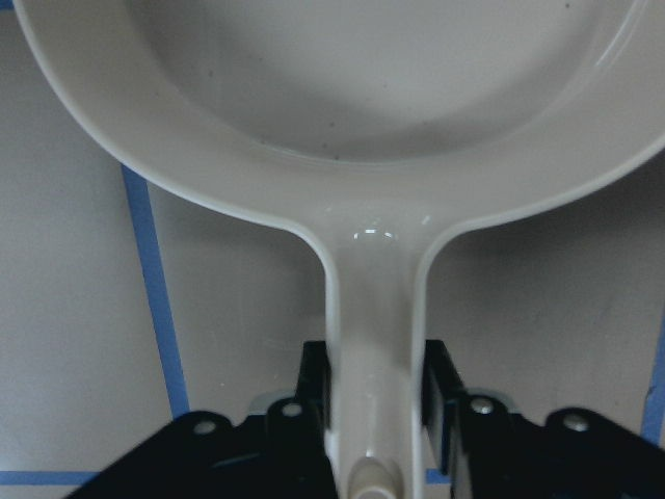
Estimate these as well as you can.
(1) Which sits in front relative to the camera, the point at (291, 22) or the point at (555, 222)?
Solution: point at (291, 22)
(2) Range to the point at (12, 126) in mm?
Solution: 201
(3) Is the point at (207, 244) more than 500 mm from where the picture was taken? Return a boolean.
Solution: False
